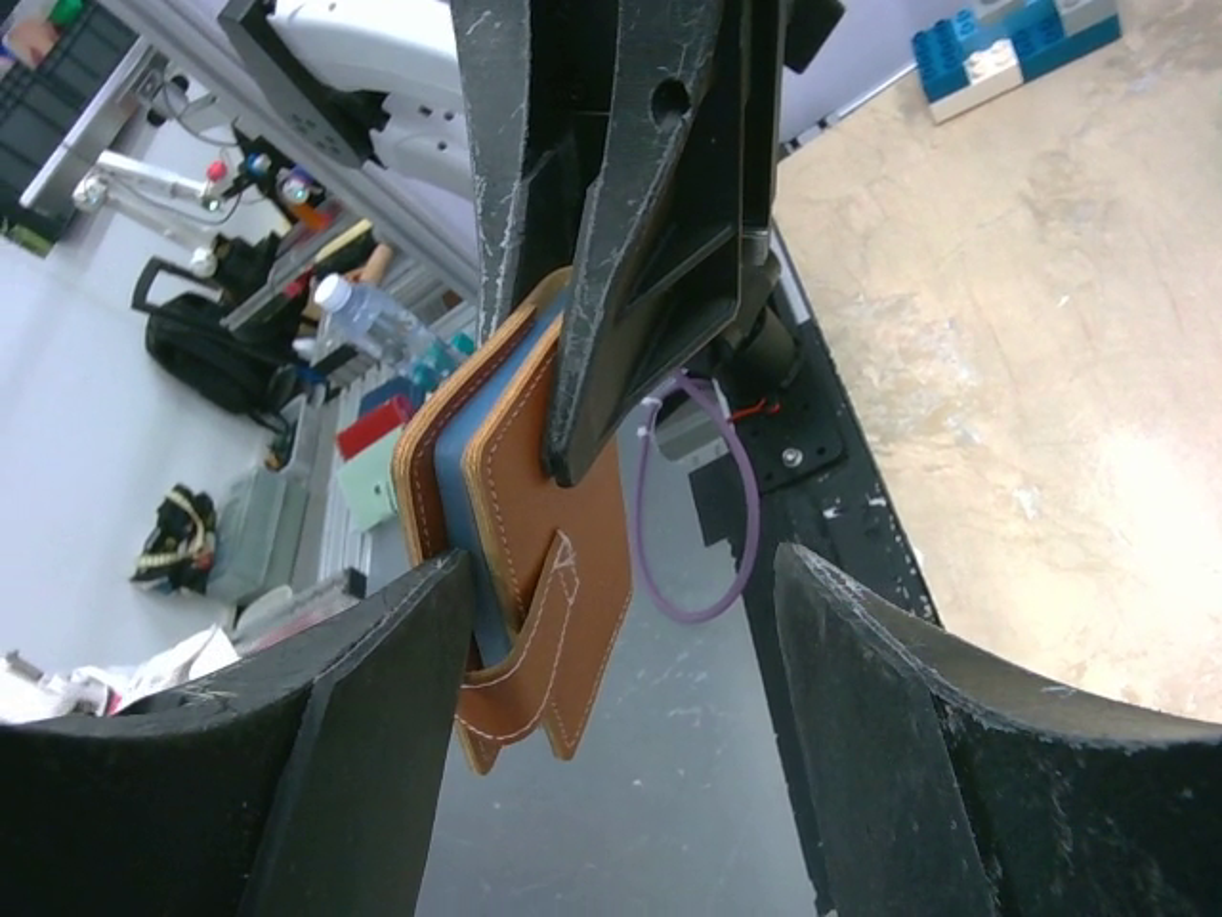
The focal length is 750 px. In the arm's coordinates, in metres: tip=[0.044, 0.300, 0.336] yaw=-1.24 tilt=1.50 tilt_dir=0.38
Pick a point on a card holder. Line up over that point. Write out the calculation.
Card holder: pixel (548, 545)
Where the gripper would land: (1005, 811)
Error right in the image ~ -0.018 m
Error up in the image ~ 0.009 m
Image right, in the arm's axes = (cos(yaw), sin(yaw)) = (cos(-1.24), sin(-1.24)) = (0.325, -0.946)
Image up, in the arm's axes = (-sin(yaw), cos(yaw)) = (0.946, 0.325)
Move = error right * image right + error up * image up = -0.018 * (0.325, -0.946) + 0.009 * (0.946, 0.325) = (0.003, 0.020) m
Goal = tip + move = (0.044, 0.300) + (0.003, 0.020) = (0.047, 0.320) m
Length of the move = sqrt(0.003**2 + 0.020**2) = 0.02022 m
Already lined up (within 0.02 m)? 0.02022 >= 0.02, so no
